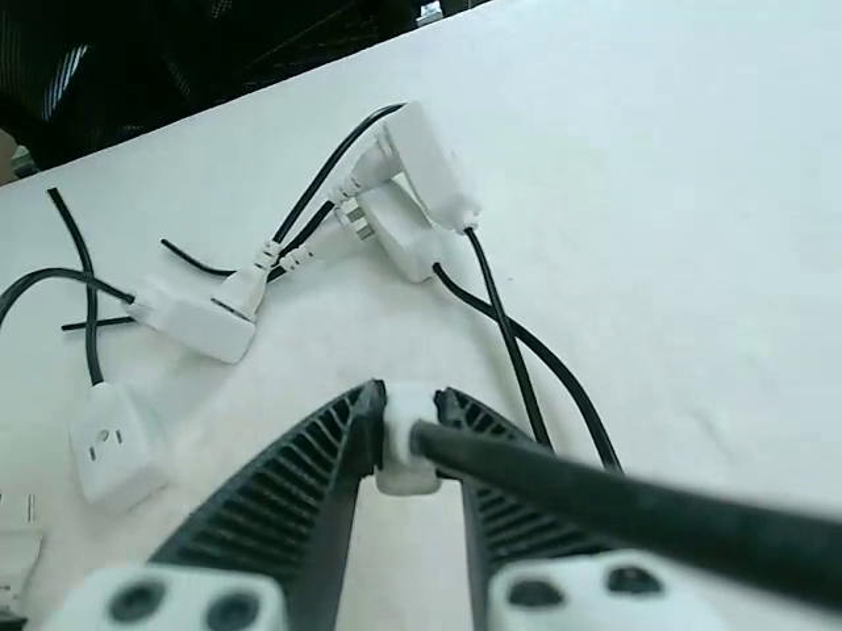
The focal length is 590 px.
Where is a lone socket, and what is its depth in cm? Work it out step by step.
Position in the image: (112, 448)
Edge pixels: (106, 382), (127, 507)
Span in pixels = √((127 - 106)² + (507 - 382)²) = 127 px
Real span ≈ 5.3 cm
Depth = focal length × real span / span in pixels = 590 × 5.3 / 127 = 24.6 cm
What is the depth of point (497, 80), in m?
0.336
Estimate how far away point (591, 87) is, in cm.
31.3
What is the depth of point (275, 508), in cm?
9.2
